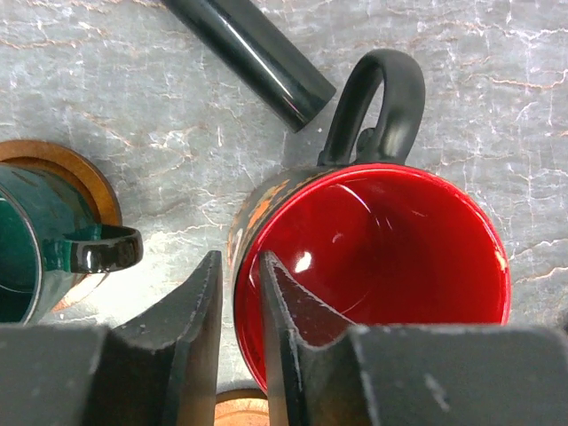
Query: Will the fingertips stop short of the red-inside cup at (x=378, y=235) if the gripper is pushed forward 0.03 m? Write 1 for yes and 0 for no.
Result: 1
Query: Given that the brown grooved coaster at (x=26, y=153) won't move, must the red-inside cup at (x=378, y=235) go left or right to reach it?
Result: left
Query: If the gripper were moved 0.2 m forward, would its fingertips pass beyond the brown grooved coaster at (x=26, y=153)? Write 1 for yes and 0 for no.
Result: 1
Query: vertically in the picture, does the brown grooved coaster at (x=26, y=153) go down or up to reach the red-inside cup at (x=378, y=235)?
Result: down
